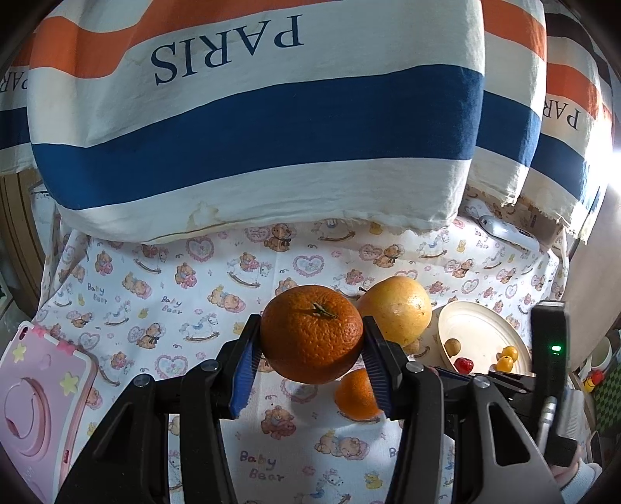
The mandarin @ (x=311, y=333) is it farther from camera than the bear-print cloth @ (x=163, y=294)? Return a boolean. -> false
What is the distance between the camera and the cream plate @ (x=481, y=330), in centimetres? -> approximately 30.2 cm
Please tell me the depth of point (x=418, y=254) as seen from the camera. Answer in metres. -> approximately 0.279 m
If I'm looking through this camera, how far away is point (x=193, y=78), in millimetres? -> approximately 131 mm
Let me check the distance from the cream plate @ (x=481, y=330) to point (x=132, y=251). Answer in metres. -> approximately 0.529 m
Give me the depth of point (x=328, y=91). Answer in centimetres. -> approximately 13.9 cm
